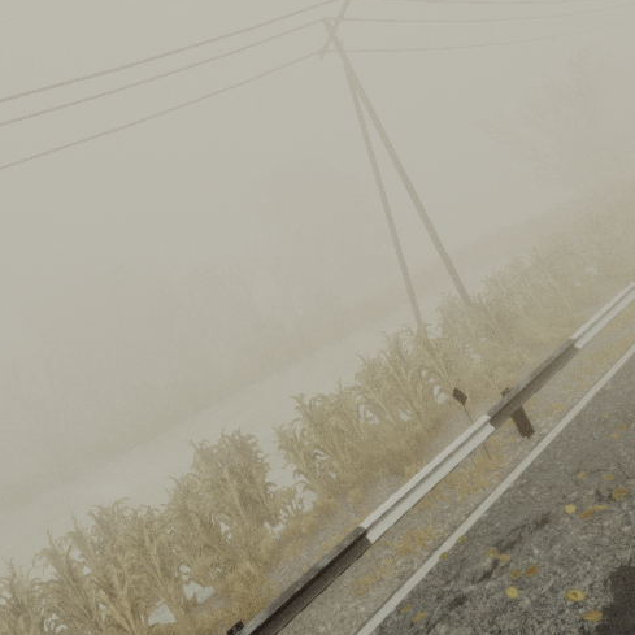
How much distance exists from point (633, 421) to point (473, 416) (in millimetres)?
3238

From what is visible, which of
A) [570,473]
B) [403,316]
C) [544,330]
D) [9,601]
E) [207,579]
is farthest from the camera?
[403,316]

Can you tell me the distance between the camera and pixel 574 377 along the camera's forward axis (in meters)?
7.46

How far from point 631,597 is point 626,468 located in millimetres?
1774

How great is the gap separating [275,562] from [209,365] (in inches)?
1198

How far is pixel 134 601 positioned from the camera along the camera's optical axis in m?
6.27

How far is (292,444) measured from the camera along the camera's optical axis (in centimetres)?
931

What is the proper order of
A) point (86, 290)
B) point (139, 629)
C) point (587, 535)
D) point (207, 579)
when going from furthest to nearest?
1. point (86, 290)
2. point (207, 579)
3. point (139, 629)
4. point (587, 535)

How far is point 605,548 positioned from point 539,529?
0.75 meters

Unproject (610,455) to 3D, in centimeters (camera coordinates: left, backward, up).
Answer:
(-372, -507, -174)

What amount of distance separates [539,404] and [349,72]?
43.0 ft

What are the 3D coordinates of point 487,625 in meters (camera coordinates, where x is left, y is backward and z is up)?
(-1.61, -3.90, -2.90)

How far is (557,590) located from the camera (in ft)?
12.5

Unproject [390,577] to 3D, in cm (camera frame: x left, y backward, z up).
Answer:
(-96, -542, -336)

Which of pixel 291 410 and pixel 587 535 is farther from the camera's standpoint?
pixel 291 410

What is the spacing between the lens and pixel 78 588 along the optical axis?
802cm

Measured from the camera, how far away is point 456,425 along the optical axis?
843cm

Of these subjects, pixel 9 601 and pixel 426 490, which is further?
pixel 9 601

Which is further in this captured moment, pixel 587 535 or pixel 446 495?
pixel 446 495

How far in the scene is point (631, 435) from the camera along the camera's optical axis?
518 centimetres

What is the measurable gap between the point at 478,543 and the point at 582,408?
3.00 metres
